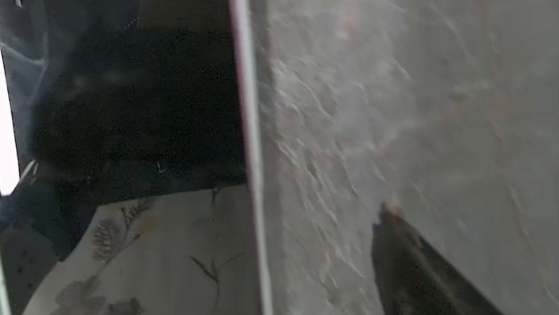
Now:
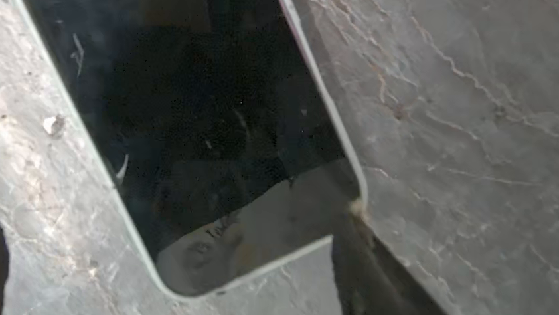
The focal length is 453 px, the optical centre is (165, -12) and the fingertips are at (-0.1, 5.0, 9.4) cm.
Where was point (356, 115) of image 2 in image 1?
[288, 284]
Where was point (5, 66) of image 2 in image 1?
out of view
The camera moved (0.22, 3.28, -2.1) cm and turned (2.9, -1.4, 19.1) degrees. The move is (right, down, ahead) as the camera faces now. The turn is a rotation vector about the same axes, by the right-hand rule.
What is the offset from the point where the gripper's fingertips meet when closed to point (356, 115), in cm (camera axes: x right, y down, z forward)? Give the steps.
Same point in image 1: (288, 284)
Lens distortion: small
With the camera's turn undone = (288, 284) rotated by (-2.9, 1.4, -19.1) degrees = (402, 259)
Shift in y = 259 - 115 = 144 px
Pixels from centre = 259 - (-12) = 271 px
Depth = (focal length × move down - pixels from centre × move ahead) / shift = (453 × 3.28 - 271 × (-2.1)) / 144 = (1485.84 - (-569.1)) / 144 = 2054.94 / 144 = 14.3 cm
Right of the camera ≈ 6.0 cm
Down from the camera ≈ 3.8 cm
Offset = (right, down, depth) - fingertips = (6.0, 3.8, 14.3) - (-0.1, 5.0, 9.4) = (6.1, -1.2, 4.9) cm
If I closed now, would that point be between the fingertips? no
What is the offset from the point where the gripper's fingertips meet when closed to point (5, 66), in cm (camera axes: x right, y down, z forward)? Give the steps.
Same point in image 1: out of view, so can't triangulate
Depth by eye ≈ 15.0 cm
Right of the camera ≈ -5.3 cm
Down from the camera ≈ 2.4 cm
Offset = (right, down, depth) - fingertips = (-5.3, 2.4, 15.0) - (-0.1, 5.0, 9.4) = (-5.2, -2.6, 5.6) cm
If I closed now, would that point be between the fingertips? no
